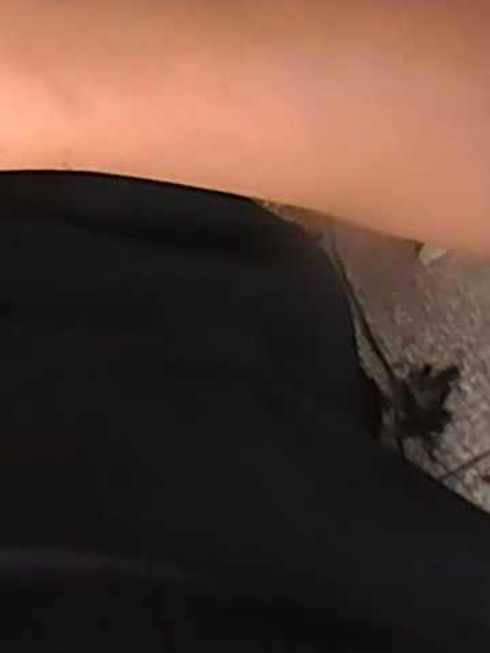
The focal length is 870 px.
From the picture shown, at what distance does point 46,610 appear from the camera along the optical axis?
1.491ft

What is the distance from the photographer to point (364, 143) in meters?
0.278

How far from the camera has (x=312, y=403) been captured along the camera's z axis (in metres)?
0.767

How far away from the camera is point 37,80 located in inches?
6.79

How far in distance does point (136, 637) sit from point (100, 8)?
37.4cm

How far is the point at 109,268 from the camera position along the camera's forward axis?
0.632m

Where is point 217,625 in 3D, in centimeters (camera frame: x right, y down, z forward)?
(-1.6, 16.5, 49.7)

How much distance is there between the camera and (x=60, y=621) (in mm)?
455

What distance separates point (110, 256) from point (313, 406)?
237mm

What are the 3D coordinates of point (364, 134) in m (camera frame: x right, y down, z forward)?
(0.038, -0.062, 0.277)

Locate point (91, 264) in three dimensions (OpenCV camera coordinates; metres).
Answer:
(-0.110, -0.045, 0.623)

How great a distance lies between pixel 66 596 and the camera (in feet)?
1.511

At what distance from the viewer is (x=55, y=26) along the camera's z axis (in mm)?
172

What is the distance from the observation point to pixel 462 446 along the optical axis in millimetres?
1326
